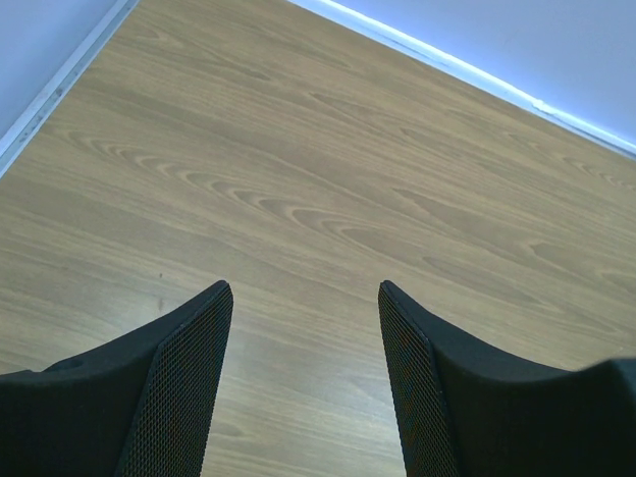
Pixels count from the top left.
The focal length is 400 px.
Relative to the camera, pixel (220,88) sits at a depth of 17.9 in.
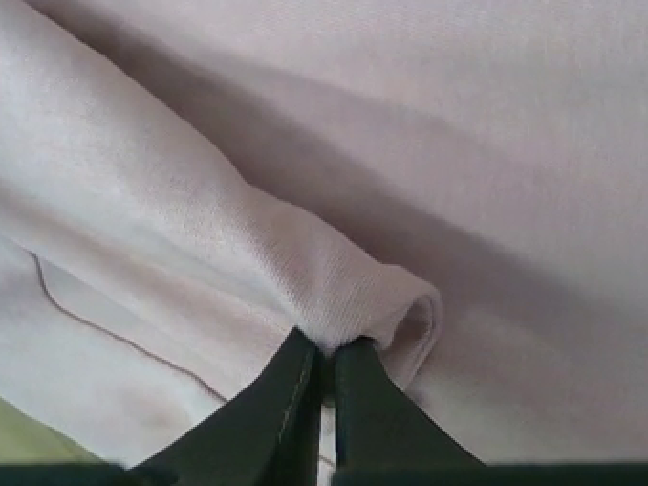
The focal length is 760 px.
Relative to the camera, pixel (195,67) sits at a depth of 7.5 in.
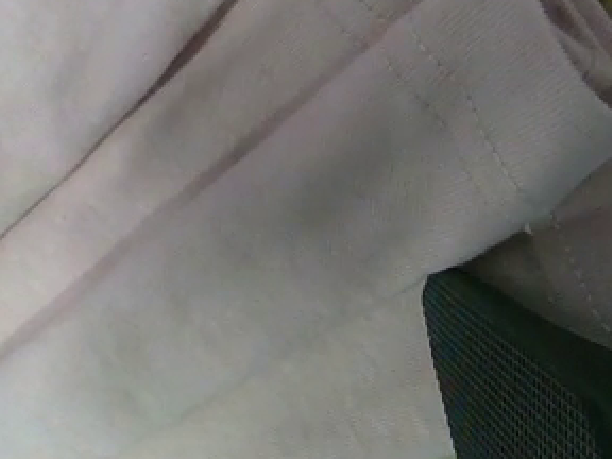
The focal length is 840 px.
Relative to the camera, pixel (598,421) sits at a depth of 3.5 in.
